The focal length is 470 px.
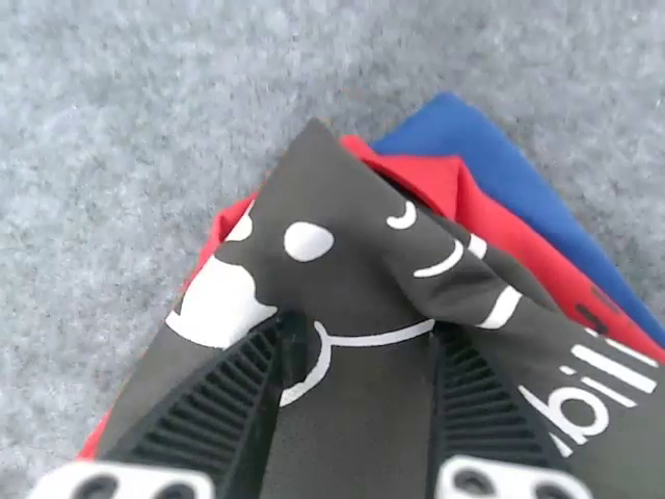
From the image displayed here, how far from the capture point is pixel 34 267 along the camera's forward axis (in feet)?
0.55

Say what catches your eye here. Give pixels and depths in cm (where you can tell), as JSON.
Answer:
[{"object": "black shirt", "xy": [353, 261]}, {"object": "blue shirt", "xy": [499, 156], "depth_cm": 15.5}, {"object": "red shirt", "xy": [488, 218], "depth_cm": 13.8}]

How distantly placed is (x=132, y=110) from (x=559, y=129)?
0.15m

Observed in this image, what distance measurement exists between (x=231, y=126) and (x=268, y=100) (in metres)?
0.02

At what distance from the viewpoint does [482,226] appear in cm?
13.8

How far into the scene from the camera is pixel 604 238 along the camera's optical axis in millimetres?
163

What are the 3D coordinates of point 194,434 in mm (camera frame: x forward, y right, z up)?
(85, -27, -33)

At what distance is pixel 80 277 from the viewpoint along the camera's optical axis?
167 millimetres

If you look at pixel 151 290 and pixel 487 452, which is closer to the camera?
pixel 487 452

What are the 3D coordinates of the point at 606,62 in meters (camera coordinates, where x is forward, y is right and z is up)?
(0.163, 0.092, 0.065)

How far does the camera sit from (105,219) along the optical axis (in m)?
0.17

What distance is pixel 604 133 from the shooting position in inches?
6.42

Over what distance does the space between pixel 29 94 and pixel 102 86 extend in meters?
0.03

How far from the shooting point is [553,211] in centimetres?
15.3

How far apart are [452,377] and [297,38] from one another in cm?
12.5

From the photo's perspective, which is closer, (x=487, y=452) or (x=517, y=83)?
(x=487, y=452)

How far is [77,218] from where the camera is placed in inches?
6.57

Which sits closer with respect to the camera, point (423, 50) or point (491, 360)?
point (491, 360)
